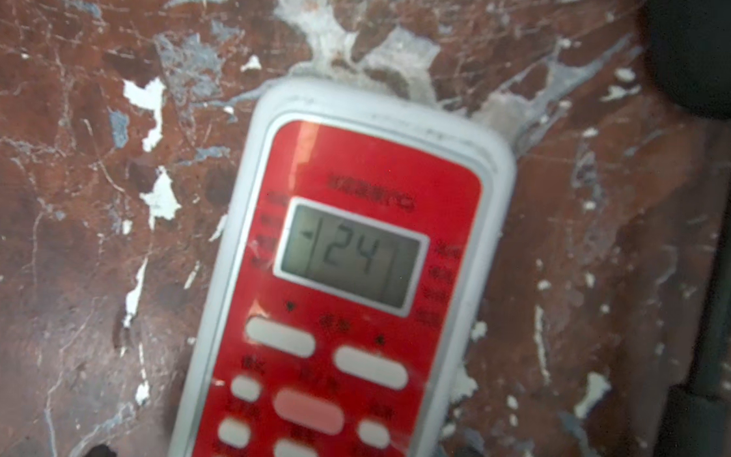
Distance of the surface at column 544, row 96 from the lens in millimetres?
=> 108
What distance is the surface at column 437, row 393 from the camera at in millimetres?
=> 93
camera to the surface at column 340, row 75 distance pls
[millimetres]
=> 104
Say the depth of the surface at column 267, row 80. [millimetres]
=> 103
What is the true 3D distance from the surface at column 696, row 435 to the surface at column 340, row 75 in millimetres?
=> 97
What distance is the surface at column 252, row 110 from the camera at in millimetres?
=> 103
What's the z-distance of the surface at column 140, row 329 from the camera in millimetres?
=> 104
